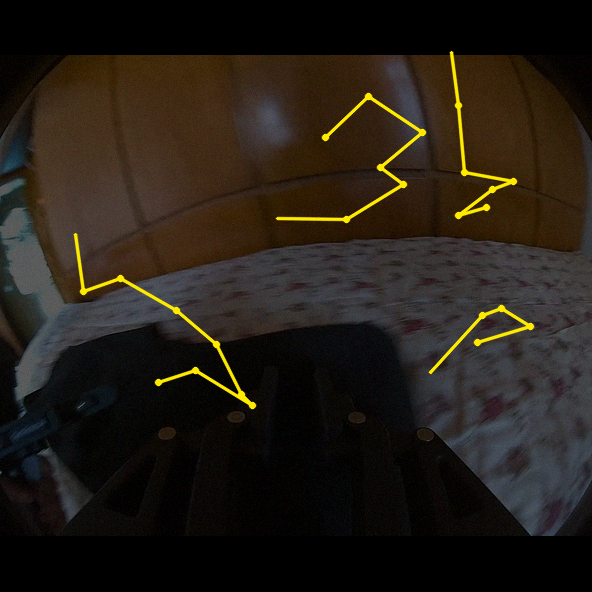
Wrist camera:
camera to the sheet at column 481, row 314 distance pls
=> The estimated depth of the sheet at column 481, row 314 from the camera is 20.3 cm.
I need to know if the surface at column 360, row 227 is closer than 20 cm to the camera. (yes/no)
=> No.
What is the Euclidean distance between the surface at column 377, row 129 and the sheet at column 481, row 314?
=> In the real scene, the surface at column 377, row 129 and the sheet at column 481, row 314 are separated by 39.8 cm, point to point.
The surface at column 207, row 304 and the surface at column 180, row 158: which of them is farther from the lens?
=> For the surface at column 207, row 304 versus the surface at column 180, row 158, the deeper object is the surface at column 180, row 158.
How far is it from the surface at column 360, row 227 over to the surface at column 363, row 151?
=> Measured in 3D, the distance from the surface at column 360, row 227 to the surface at column 363, row 151 is 17.2 cm.
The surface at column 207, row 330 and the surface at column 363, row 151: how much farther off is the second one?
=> Taking the surface at column 207, row 330 as the reference, the surface at column 363, row 151 is farther away by 7.2 cm.
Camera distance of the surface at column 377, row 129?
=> From the lens, the surface at column 377, row 129 is about 33.0 cm away.
